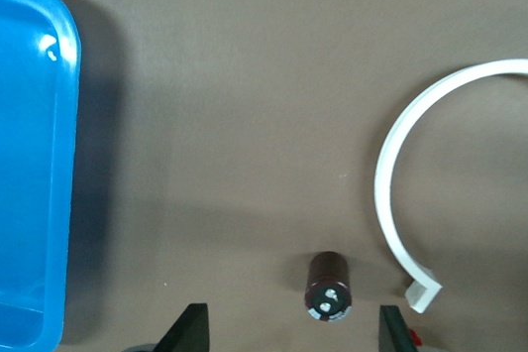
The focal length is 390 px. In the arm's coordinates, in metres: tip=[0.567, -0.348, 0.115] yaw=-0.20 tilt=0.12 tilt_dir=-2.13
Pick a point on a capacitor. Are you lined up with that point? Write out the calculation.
Capacitor: at (328, 293)
Spot straight below the gripper: (309, 241)
Gap right in the image ≈ 0.014 m
Gap up in the image ≈ -0.019 m
Image right, in the arm's axes = (cos(yaw), sin(yaw)) = (cos(-0.20), sin(-0.20)) = (0.980, -0.199)
Image up, in the arm's axes = (-sin(yaw), cos(yaw)) = (0.199, 0.980)
Move = gap right * image right + gap up * image up = 0.014 * (0.980, -0.199) + (-0.019) * (0.199, 0.980) = (0.010, -0.021) m
Target = tip + move = (0.567, -0.348) + (0.010, -0.021) = (0.577, -0.369) m
Distance to move = sqrt(0.010^2 + (-0.021)^2) = 0.023 m
Lined up (within 0.02 m)? 0.023 >= 0.02, so no
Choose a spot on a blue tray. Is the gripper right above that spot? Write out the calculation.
Blue tray: at (38, 36)
Spot straight below the gripper: (309, 241)
Gap right in the image ≈ -0.178 m
Gap up in the image ≈ 0.147 m
Image right, in the arm's axes = (cos(yaw), sin(yaw)) = (cos(-0.20), sin(-0.20)) = (0.980, -0.199)
Image up, in the arm's axes = (-sin(yaw), cos(yaw)) = (0.199, 0.980)
Move = gap right * image right + gap up * image up = -0.178 * (0.980, -0.199) + 0.147 * (0.199, 0.980) = (-0.145, 0.179) m
Target = tip + move = (0.567, -0.348) + (-0.145, 0.179) = (0.422, -0.169) m
Distance to move = sqrt((-0.145)^2 + 0.179^2) = 0.230 m
Lined up (within 0.02 m)? 0.230 >= 0.02, so no
